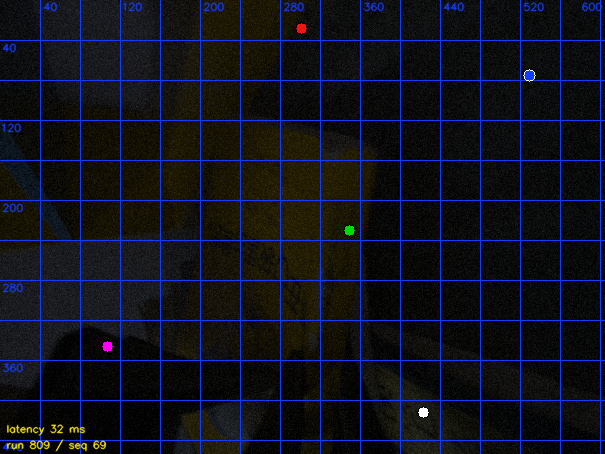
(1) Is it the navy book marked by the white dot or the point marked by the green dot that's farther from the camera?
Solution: navy book marked by the white dot
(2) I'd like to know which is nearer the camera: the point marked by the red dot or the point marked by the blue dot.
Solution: point marked by the blue dot
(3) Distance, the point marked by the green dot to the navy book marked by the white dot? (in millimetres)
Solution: 68
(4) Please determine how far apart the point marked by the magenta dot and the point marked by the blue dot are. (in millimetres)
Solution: 179
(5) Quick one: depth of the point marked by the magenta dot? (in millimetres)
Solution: 120
